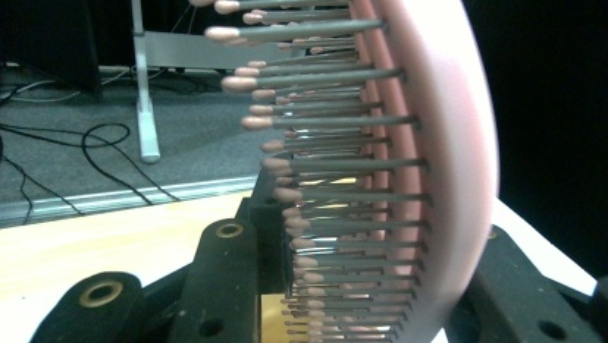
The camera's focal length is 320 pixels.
Looking at this photo, would you say the spot at (141, 19) is nearer to the camera than the bristled pink hairbrush at (438, 157)?
no

In three-dimensional space, how far apart are the spot at (527, 230) and the bristled pink hairbrush at (438, 157)? Tell me briefly.
It's about 0.53 m.

please estimate depth for the spot at (157, 112)
Tell me briefly.
The depth is 1.55 m.

In this image, is the spot at (80, 157) over 0.9 m away from the camera?
yes

Estimate the real-world distance between the spot at (162, 59) and the spot at (80, 157). Tell me briefly.
About 0.55 m, straight-line.

Is the spot at (552, 204) at less than 0.4 m from the camera?
no

